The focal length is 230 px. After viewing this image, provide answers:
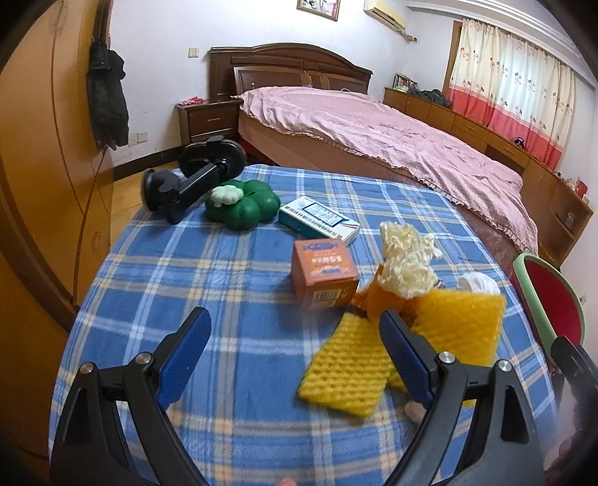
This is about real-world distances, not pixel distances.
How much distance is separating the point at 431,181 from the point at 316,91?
5.051 ft

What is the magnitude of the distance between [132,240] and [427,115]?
3422 millimetres

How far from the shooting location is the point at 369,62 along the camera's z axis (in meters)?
2.205

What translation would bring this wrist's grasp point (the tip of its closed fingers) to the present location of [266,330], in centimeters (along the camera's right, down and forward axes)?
(-2.4, 3.3, 4.8)

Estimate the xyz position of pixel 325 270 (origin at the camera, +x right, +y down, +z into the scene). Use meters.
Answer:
(0.022, 0.018, 0.173)

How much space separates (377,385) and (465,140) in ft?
10.556

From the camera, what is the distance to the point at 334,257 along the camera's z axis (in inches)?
7.22

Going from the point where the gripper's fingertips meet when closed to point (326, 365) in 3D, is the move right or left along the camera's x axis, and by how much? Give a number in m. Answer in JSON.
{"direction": "right", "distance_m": 0.022}

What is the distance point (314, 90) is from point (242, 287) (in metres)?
2.106

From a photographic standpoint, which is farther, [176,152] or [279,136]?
[176,152]

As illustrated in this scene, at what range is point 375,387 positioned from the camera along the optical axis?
135mm

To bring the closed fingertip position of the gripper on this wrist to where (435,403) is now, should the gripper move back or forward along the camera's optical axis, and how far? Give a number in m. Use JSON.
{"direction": "back", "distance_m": 0.083}

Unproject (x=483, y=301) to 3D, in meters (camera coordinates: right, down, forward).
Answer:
(0.125, 0.036, 0.112)

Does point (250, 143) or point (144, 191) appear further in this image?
point (250, 143)

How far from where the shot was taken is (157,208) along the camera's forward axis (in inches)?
10.63

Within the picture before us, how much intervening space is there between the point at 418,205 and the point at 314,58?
7.693 feet

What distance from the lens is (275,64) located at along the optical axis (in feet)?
5.330

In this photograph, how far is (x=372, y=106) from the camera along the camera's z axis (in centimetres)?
187.5

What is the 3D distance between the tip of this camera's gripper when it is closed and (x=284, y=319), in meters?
0.064

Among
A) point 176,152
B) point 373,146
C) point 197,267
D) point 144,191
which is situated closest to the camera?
point 197,267

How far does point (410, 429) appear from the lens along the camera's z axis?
117 millimetres

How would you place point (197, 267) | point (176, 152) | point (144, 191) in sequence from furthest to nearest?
point (176, 152) > point (144, 191) > point (197, 267)

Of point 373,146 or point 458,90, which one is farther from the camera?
point 458,90

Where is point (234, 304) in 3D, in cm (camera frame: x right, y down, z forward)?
(-5.5, 5.0, 19.3)

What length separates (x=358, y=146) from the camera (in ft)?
2.956

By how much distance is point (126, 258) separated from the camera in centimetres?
21.2

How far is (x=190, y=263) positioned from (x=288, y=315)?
114mm
